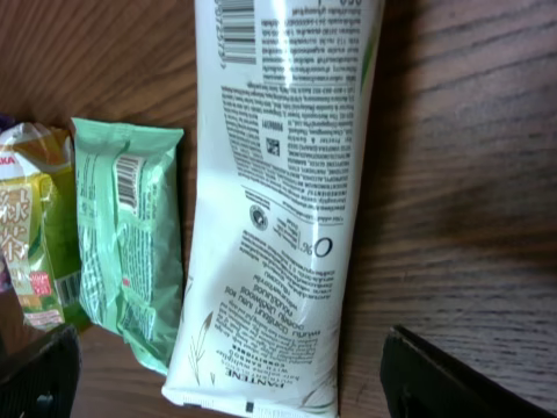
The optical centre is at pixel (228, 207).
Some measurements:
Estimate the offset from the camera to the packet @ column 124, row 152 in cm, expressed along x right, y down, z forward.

[-5.1, -2.7, 18.3]

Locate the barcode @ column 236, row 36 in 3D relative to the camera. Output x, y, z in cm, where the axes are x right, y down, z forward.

[0.2, -4.0, 8.8]

